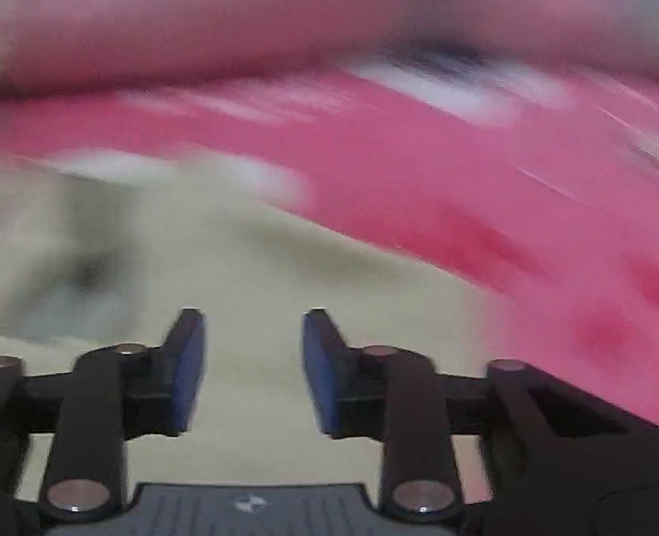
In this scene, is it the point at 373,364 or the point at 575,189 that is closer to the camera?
the point at 373,364

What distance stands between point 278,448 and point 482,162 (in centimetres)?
28.5

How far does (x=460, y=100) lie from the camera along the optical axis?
510 mm

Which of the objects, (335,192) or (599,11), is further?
(599,11)

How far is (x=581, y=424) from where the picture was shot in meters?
0.080

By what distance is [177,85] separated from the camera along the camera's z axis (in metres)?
0.503

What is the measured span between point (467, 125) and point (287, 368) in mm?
298

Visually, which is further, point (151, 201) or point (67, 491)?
point (151, 201)

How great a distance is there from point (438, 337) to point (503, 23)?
403 millimetres

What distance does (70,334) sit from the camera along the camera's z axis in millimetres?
280

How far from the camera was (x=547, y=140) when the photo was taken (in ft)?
1.556

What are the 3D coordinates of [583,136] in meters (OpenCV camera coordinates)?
(0.229, -0.109, 0.481)

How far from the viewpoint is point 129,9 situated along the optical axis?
1.452ft

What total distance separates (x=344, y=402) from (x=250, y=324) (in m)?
0.209

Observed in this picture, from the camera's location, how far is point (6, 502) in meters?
0.052

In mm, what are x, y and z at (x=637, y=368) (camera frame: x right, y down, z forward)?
(183, 64, 312)

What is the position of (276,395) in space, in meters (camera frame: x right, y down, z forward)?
(-0.023, 0.060, 0.269)

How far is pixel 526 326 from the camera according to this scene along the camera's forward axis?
0.336 meters

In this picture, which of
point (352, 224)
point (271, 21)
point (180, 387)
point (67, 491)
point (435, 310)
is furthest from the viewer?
point (271, 21)

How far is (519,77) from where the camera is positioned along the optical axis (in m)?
0.556

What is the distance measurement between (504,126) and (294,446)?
0.346 meters

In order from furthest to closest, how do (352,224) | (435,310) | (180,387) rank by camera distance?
(352,224) → (435,310) → (180,387)

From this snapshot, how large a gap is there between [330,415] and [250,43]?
45.8 centimetres
